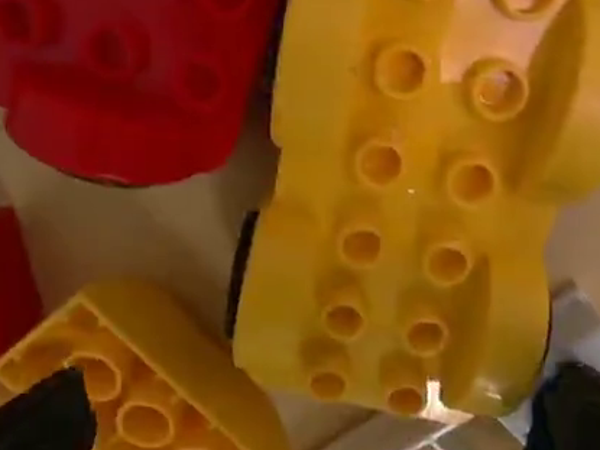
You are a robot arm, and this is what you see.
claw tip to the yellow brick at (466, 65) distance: 5.9 centimetres
